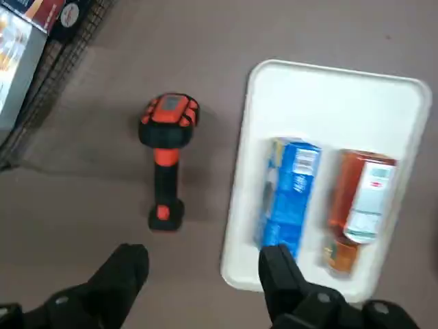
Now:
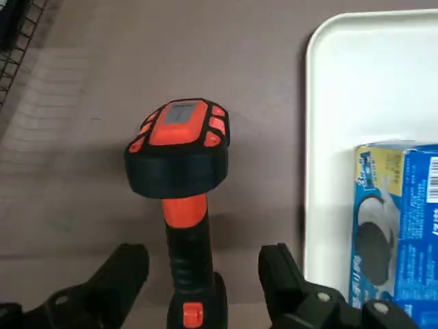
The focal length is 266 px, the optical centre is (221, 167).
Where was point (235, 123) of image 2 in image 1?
[203, 112]
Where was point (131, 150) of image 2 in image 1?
[142, 121]
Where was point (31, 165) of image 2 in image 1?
[75, 118]
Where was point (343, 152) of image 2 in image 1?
[263, 140]
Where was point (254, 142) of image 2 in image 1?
[213, 125]
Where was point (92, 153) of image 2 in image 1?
[114, 116]
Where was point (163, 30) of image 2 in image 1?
[168, 49]
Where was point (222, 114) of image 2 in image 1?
[196, 107]
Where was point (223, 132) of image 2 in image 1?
[192, 119]
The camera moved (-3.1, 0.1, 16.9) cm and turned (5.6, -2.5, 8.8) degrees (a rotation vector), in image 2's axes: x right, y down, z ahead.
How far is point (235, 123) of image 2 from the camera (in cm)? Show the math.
Match in image 1: (203, 112)
Lens distortion: small
Corrected for the turn = (203, 112) rotated by (-5.6, 2.5, -8.8) degrees = (209, 141)
Shift in x = 209 - 235 = -26 px
Pixels from centre = 209 - 221 = -12 px
Depth = (focal length * move right - pixels from centre * move ahead) / shift = (266 * (-3.1) - (-12) * 16.9) / (-26) = (-824.6 - (-202.8)) / (-26) = -621.8 / (-26) = 23.9 cm
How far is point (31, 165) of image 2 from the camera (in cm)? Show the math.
Match in image 1: (75, 118)
Lens distortion: small
Corrected for the turn = (75, 118) rotated by (-5.6, 2.5, -8.8) degrees = (87, 166)
Shift in x = 87 - 31 = 56 px
Pixels from centre = 87 - 221 = -134 px
Depth = (focal length * move right - pixels from centre * move ahead) / shift = (266 * (-3.1) - (-134) * 16.9) / 56 = (-824.6 - (-2264.6)) / 56 = 1440 / 56 = 25.7 cm
